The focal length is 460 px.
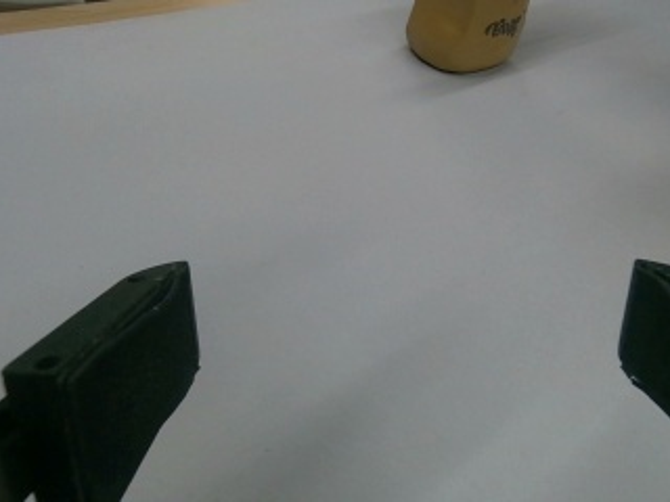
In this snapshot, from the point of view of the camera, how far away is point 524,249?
0.208 metres

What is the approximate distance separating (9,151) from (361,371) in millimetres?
206

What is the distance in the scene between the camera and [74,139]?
0.799 ft

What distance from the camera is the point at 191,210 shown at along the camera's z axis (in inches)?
8.37

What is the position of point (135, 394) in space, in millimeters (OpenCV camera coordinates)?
(-31, 22, 72)

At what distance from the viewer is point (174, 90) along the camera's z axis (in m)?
0.282

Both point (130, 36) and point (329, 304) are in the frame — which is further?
point (130, 36)

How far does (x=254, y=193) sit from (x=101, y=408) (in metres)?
0.167

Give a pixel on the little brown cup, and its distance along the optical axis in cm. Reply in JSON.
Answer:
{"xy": [467, 34], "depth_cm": 30.0}

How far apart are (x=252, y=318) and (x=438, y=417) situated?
0.077 meters

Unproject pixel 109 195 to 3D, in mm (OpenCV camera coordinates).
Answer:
(-104, -26, 216)

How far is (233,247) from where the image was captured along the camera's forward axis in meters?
0.199

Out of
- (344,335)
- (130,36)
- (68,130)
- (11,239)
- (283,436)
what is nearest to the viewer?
(283,436)

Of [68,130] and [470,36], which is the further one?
[470,36]

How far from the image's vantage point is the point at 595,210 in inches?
9.10

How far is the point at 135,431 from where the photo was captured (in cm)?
7.2

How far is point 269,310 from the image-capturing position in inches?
7.00

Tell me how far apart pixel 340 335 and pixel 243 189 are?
9.3cm
